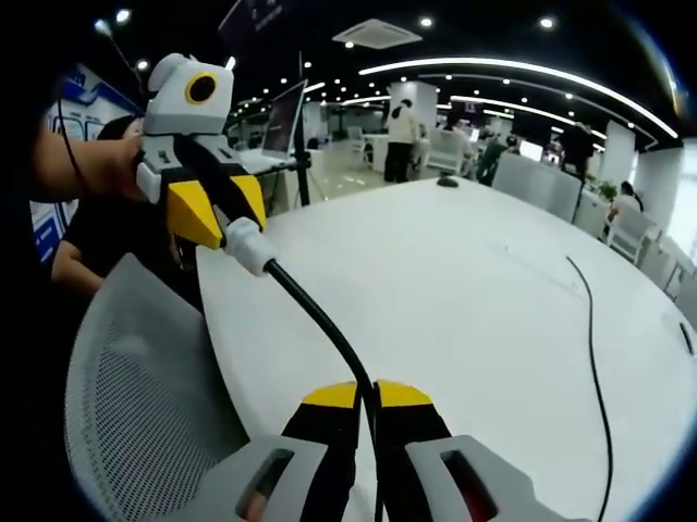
Q: Please determine how far apart the spot at pixel column 342, row 314 and the spot at pixel column 239, row 129 are.
A. 2877 mm B. 24504 mm C. 5875 mm D. 11998 mm
A: C
Q: So how far away from us is the spot at pixel column 260, row 203 in this picture?
A. 63 mm B. 44 mm C. 129 mm D. 90 mm
A: C
Q: What's the range from the camera to the spot at pixel column 342, row 314?
A. 315 mm B. 557 mm
A: A
Q: Find the depth of the spot at pixel column 448, row 221.
A. 581 mm B. 87 mm C. 164 mm D. 308 mm
A: A
Q: Is it the spot at pixel column 445, row 173 or the spot at pixel column 199, row 228 that's closer to the camera?
A. the spot at pixel column 199, row 228 B. the spot at pixel column 445, row 173
A: A
Q: What distance separates the spot at pixel column 445, row 173 from the spot at pixel column 199, row 228?
A. 3194 mm B. 1577 mm C. 779 mm
A: A
Q: The spot at pixel column 410, row 90 is less than 2900 mm from camera, true?
A. No B. Yes
A: A
